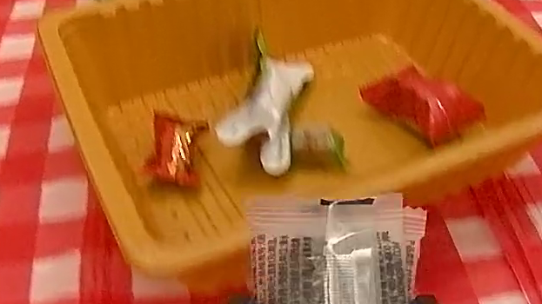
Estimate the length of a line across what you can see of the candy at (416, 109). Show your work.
Physical size ≈ 3.4 cm
Edge pixels: (406, 125), (437, 80)
Size in pixels = sqrt((437 - 406)^2 + (125 - 80)^2) = 55 px
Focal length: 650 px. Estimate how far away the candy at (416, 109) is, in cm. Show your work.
Depth = focal length * physical size / size in pixels = 650 * 3.4 / 55 = 40.2 cm
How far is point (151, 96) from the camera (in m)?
0.413
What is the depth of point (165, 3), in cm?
39.4
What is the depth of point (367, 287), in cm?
15.1
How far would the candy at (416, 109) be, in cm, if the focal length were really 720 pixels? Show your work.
Depth = focal length * physical size / size in pixels = 720 * 3.4 / 55 = 44.5 cm
